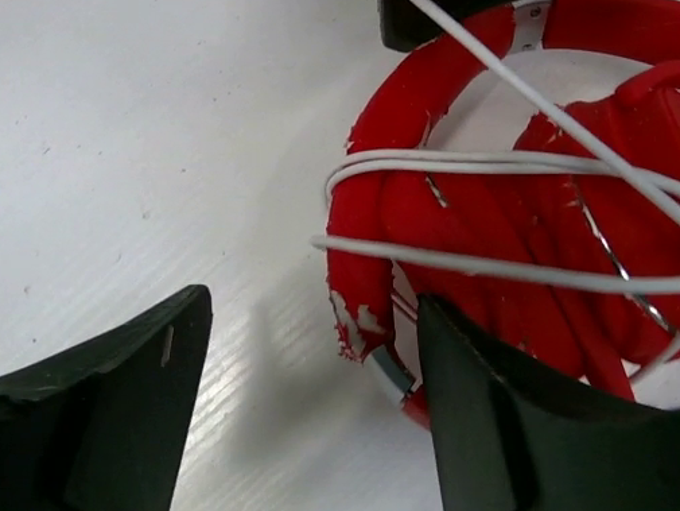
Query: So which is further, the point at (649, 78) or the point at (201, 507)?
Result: The point at (201, 507).
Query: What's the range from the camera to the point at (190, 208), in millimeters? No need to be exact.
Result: 215 mm.
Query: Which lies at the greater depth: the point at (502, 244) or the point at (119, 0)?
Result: The point at (119, 0).
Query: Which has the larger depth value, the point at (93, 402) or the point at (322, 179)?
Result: The point at (322, 179).
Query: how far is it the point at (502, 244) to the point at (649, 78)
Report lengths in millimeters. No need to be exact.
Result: 58 mm.
